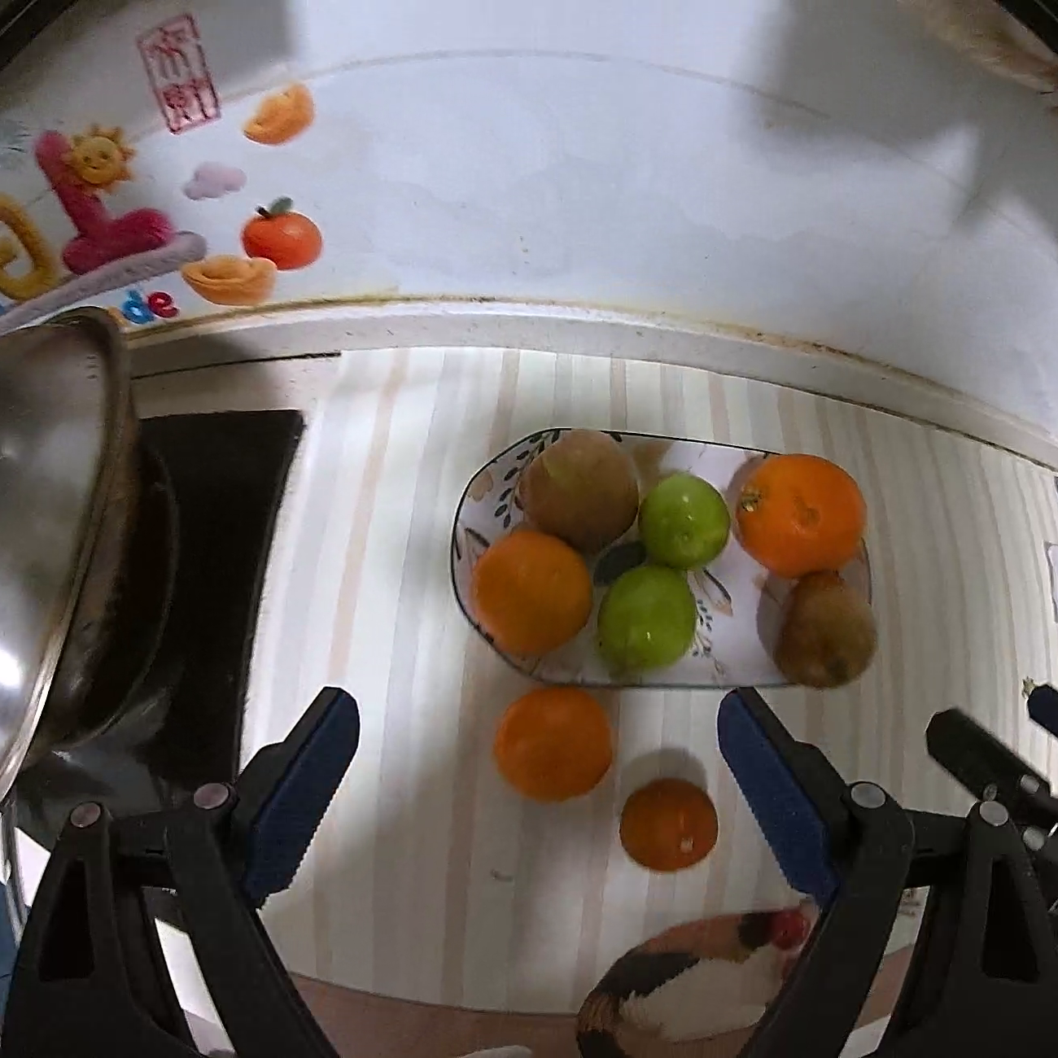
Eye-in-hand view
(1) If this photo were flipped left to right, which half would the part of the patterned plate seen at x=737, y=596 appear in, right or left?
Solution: left
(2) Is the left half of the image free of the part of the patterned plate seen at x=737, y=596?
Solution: yes
